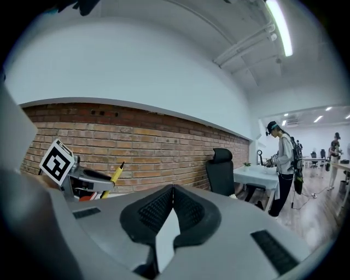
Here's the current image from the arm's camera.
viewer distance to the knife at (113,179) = 19.7 cm
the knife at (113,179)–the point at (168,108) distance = 56.5 cm
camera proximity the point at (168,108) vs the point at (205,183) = the point at (168,108)
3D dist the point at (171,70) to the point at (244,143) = 217.3 cm
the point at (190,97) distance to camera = 72.3 cm
